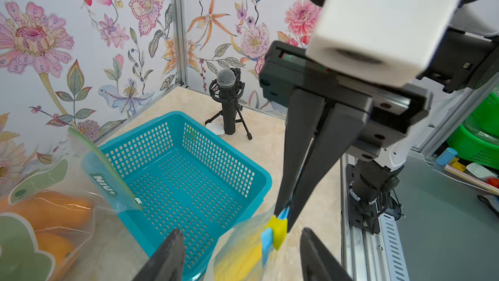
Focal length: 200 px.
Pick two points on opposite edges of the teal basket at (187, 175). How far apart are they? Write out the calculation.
Real size ≈ 26.4 cm
Edge pixels: (132, 233), (214, 135)
Size in pixels = √((214 − 132)² + (233 − 135)²) = 128 px
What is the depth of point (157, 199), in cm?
48.5
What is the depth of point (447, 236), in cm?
51.0
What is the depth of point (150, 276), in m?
0.067
